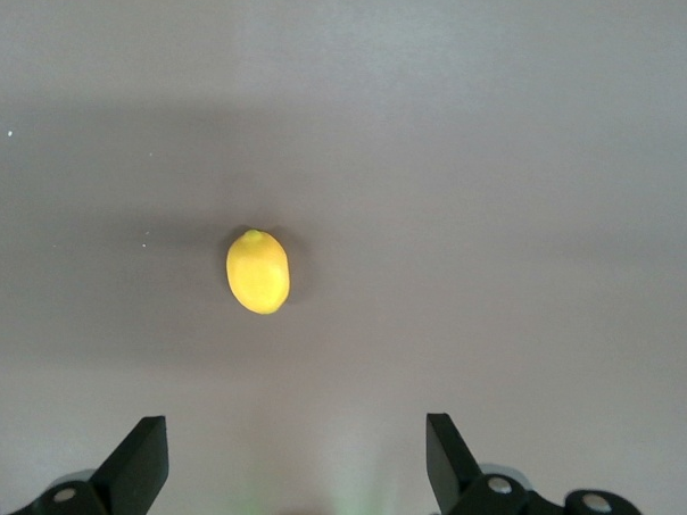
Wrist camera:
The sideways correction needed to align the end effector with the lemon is 5.2 cm left.
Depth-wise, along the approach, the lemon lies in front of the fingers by 26.9 cm.
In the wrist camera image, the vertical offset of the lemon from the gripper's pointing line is 1.8 cm up.
